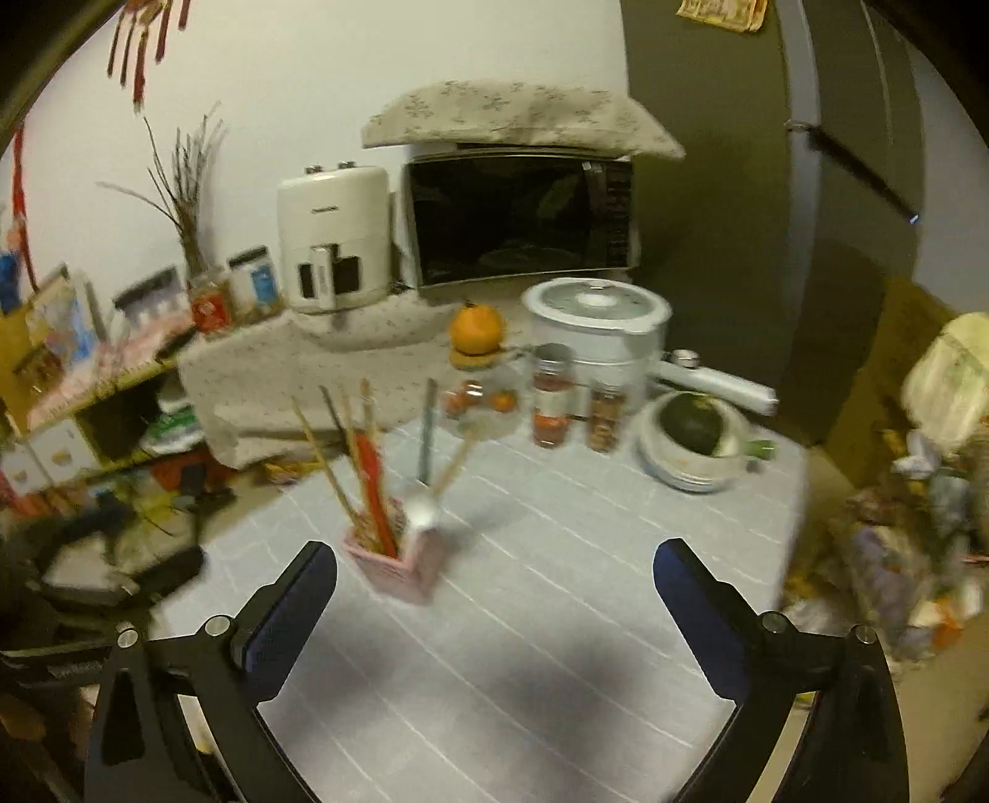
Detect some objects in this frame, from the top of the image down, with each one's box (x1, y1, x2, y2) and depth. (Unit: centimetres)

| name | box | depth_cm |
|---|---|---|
| black microwave oven | [404, 146, 637, 286] | 58.1 |
| white air fryer | [278, 162, 390, 313] | 57.4 |
| glass jar | [189, 273, 234, 337] | 57.4 |
| white pot | [522, 277, 671, 415] | 48.2 |
| patterned cloth cover | [178, 291, 460, 468] | 67.4 |
| orange pumpkin | [449, 301, 504, 356] | 50.2 |
| glass jar | [532, 343, 575, 448] | 49.0 |
| glass jar | [587, 382, 626, 453] | 50.1 |
| white pot | [632, 392, 773, 493] | 44.5 |
| red utensil | [356, 432, 398, 558] | 34.1 |
| pink utensil holder | [344, 529, 445, 604] | 32.6 |

